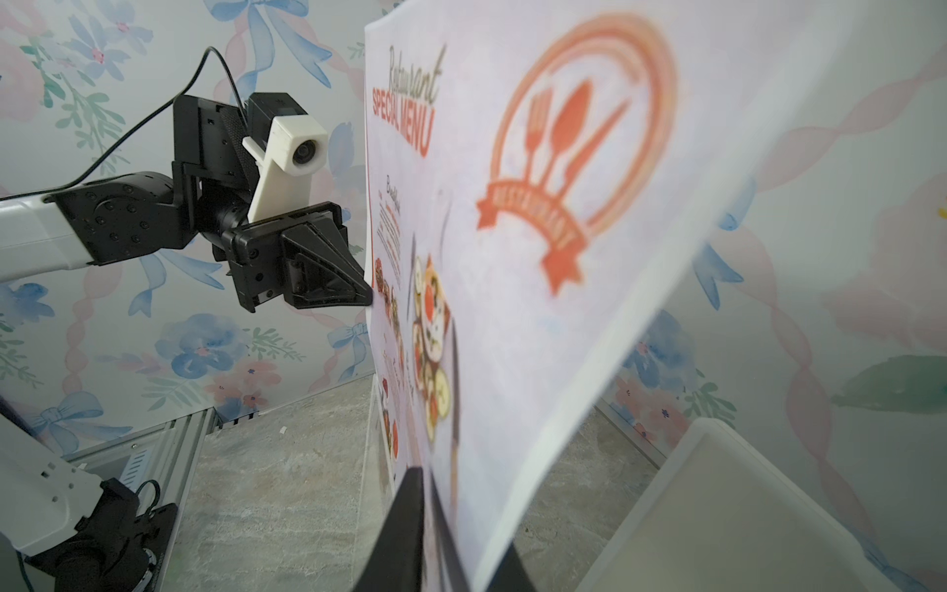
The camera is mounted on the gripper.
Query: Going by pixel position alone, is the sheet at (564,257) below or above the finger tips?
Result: above
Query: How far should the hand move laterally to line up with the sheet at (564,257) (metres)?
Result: right by 0.016 m
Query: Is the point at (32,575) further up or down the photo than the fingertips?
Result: down
